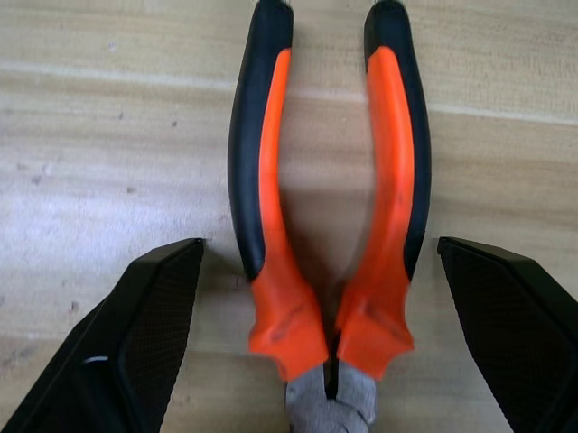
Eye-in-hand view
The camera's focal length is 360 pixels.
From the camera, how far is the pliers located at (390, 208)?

9.4 centimetres

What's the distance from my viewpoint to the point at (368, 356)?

8.8 centimetres

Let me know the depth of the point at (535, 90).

12.0 centimetres

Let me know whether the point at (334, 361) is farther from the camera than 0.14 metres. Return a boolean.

False

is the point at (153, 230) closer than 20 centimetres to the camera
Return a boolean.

True

